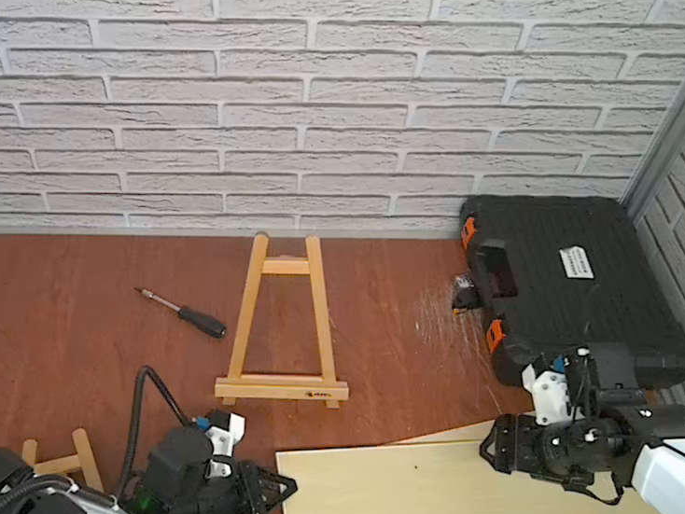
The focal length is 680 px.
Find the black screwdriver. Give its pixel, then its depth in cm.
(208, 325), 109.0 cm
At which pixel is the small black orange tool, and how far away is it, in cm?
(466, 297), 113.1 cm
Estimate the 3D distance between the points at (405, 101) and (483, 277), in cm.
31.6
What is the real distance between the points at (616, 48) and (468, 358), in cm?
50.9
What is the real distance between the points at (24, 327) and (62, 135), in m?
0.32
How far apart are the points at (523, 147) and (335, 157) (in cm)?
31.1
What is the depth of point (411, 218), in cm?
124.9
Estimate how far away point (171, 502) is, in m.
0.72
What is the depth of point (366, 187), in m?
1.20
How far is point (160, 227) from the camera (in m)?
1.26
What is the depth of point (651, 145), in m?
1.12
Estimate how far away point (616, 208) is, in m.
1.19
